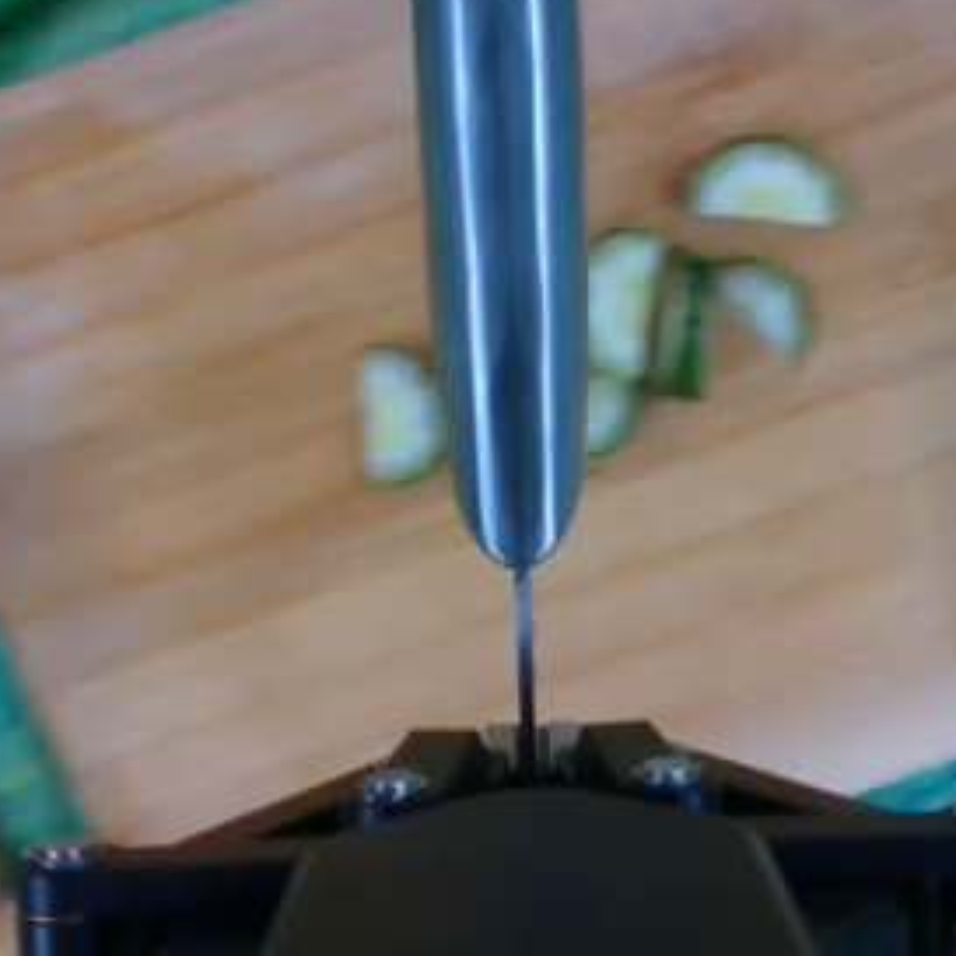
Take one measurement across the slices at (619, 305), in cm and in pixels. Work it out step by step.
True size: about 3.4 cm
Edge pixels: (608, 373), (632, 231)
Size in the image = sqrt((632 - 608)^2 + (373 - 231)^2) = 144 px
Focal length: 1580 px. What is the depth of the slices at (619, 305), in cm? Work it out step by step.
Depth = focal length * true size / size in the image = 1580 * 3.4 / 144 = 37.3 cm
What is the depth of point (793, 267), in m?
0.38
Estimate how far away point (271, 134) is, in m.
0.37
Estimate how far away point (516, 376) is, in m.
0.16
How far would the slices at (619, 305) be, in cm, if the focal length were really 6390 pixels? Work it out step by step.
Depth = focal length * true size / size in the image = 6390 * 3.4 / 144 = 150.9 cm
